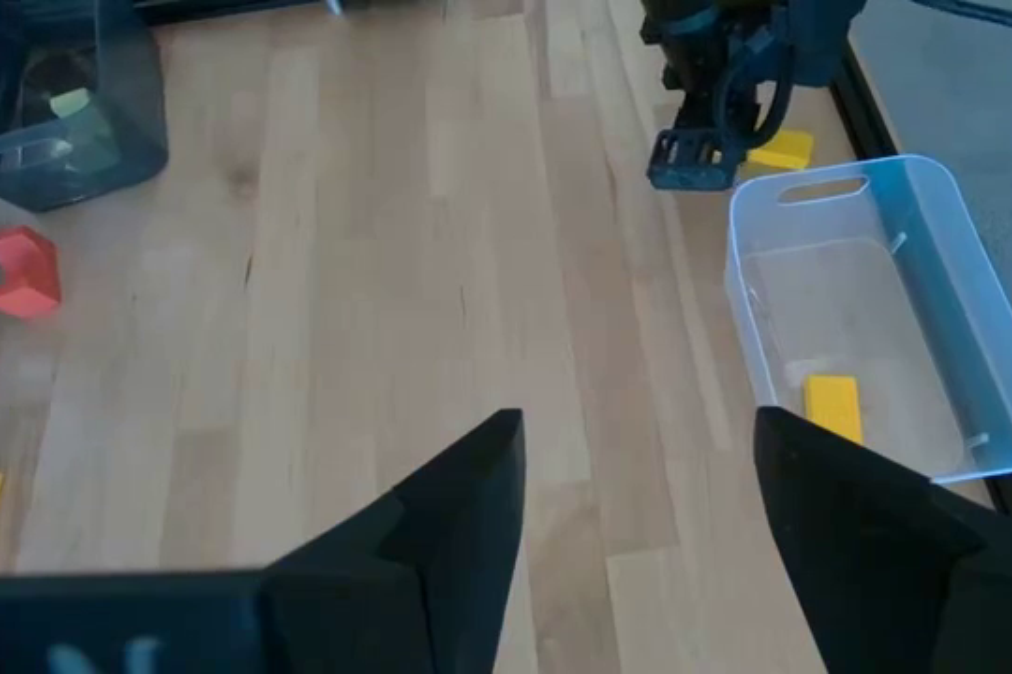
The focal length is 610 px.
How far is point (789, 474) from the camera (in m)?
0.093
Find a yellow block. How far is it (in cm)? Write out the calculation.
Position in the image: (829, 390)
Edge pixels: (805, 412), (860, 406)
Size in pixels = √((860 - 805)² + (412 - 406)²) = 55 px
Real size ≈ 3.4 cm
Depth = focal length · real size / size in pixels = 610 · 3.4 / 55 = 37.7 cm
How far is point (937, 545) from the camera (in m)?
0.061
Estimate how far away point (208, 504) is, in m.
0.400
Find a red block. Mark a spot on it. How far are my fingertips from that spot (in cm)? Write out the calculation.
Where the fingertips would meet: at (646, 441), depth ≈ 10.9 cm
Red block: at (25, 298), depth ≈ 44.5 cm
Ahead = object depth - fingertip depth = 44.5 - 10.9 = 33.6 cm
Right of the fingertips ≈ -42.4 cm
Down from the fingertips ≈ -4.7 cm
Total distance = √(ahead² + right² + down²) = √(33.6² + (-42.4)² + (-4.7)²) = 54.3 cm
